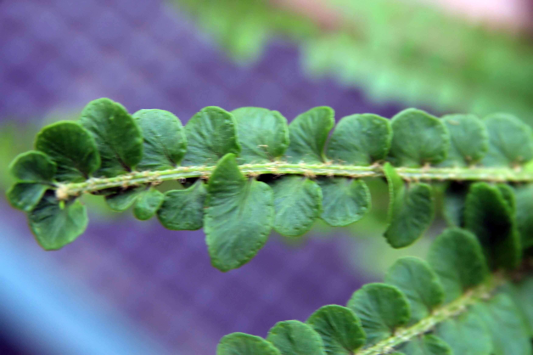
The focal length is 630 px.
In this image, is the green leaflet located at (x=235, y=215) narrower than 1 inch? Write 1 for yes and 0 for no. 1
